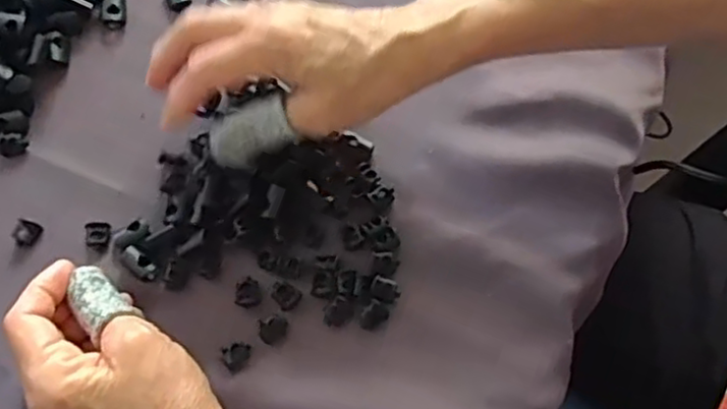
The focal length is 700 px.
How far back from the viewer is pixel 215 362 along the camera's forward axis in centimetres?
36.1

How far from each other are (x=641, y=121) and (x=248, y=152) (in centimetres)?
23.1

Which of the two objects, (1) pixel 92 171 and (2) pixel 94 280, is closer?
(2) pixel 94 280

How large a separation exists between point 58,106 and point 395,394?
0.259 metres

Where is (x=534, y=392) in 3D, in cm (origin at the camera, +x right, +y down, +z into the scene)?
(8.9, 9.8, 36.3)

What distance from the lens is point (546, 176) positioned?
1.320 ft

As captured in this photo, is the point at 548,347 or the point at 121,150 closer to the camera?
the point at 548,347

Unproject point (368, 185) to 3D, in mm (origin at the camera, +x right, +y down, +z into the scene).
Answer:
(3, -11, 393)

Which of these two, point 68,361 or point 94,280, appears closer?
point 68,361

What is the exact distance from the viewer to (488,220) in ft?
1.292

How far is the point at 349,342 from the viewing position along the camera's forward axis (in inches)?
14.53

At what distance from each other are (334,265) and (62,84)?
0.660 feet

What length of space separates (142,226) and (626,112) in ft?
0.943

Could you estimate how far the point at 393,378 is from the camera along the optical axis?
36.3 cm

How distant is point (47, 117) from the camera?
16.26 inches

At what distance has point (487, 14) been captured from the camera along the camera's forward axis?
328mm

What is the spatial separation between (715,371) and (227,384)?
0.966 ft

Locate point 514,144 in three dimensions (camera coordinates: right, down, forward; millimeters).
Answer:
(89, -35, 410)

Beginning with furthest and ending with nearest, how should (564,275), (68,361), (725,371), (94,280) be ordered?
(725,371) → (564,275) → (94,280) → (68,361)

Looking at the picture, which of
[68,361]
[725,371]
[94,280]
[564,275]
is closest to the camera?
[68,361]

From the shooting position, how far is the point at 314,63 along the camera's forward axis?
32.3 centimetres

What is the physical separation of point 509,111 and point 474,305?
0.393ft

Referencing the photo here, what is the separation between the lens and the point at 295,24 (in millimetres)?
328
